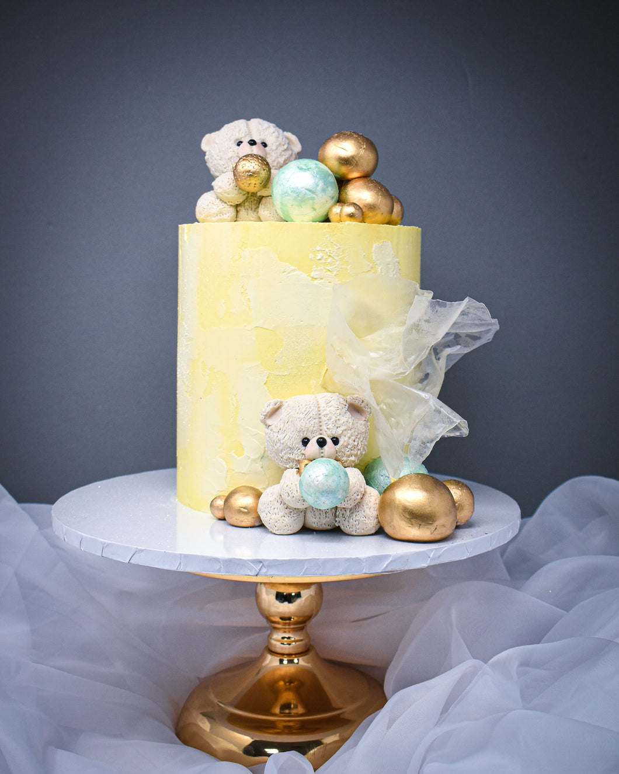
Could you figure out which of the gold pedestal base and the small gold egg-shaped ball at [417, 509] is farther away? The gold pedestal base
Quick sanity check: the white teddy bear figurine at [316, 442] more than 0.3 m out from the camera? Yes
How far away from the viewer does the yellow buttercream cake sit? 0.755 m
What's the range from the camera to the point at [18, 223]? 1.012 m
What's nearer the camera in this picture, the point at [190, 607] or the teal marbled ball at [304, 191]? The teal marbled ball at [304, 191]
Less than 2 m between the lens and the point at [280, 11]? Yes
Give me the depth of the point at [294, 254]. 0.749 m
